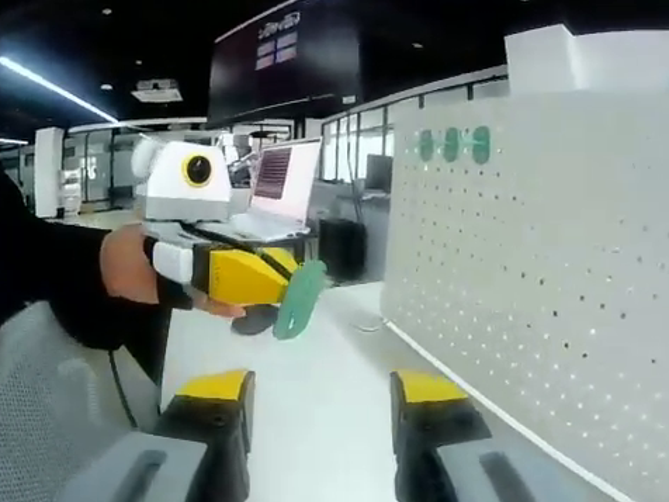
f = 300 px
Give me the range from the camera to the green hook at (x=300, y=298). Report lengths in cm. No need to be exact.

approximately 14 cm

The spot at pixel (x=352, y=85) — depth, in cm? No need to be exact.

approximately 55 cm

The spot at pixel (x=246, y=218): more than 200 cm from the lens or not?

nope

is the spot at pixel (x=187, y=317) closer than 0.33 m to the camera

nope

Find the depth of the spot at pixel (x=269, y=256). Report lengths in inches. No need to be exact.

approximately 7 in

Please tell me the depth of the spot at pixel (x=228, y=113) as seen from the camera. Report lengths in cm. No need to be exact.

approximately 80 cm

